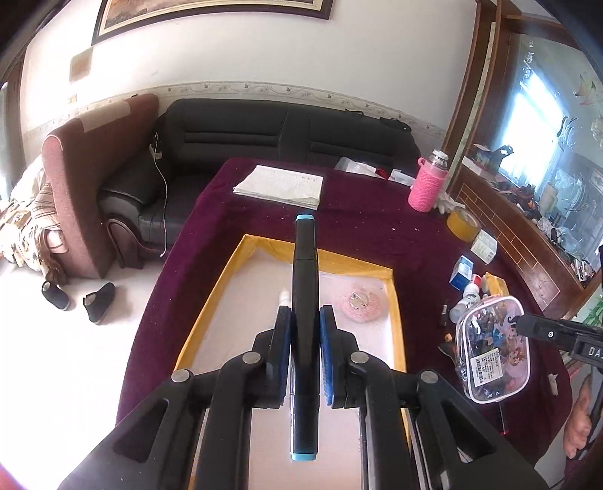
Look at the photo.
Relative to the camera, pixel column 356, row 398 sits at a depth of 6cm.
Checking pixel column 249, row 71 against pixel column 265, row 337, the farther from the camera turns out to be pixel column 249, row 71.
The distance between the lens and pixel column 266, row 254 is 34cm.
The picture puts pixel column 175, row 286 at a depth of 26cm.
The picture puts pixel column 158, row 156 at a depth of 110cm.
Pixel column 265, row 337 lies at a distance from pixel column 356, row 398 of about 5cm.
